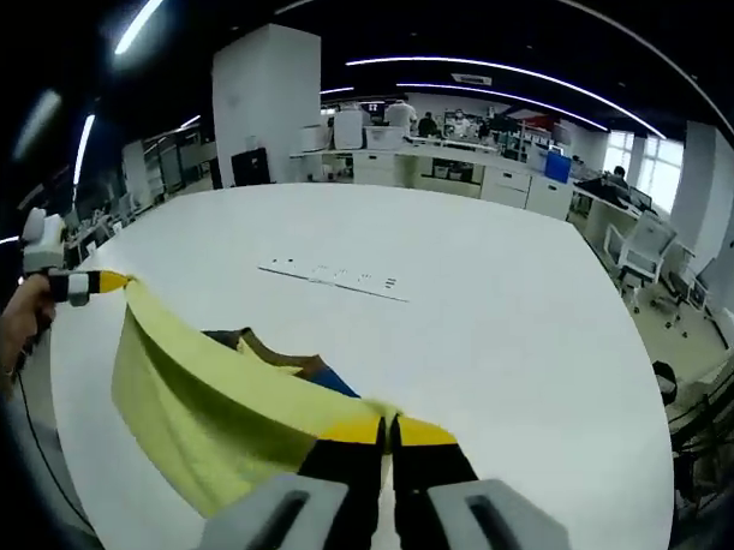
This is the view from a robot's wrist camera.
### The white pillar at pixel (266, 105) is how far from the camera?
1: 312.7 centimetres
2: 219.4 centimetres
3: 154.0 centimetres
2

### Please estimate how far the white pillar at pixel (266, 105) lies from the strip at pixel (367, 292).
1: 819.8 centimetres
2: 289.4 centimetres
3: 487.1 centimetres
2

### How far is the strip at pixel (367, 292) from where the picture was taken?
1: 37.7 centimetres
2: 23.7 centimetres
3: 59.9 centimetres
1

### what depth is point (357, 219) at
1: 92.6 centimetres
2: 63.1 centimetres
2

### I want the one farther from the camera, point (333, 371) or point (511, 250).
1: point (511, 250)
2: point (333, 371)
1

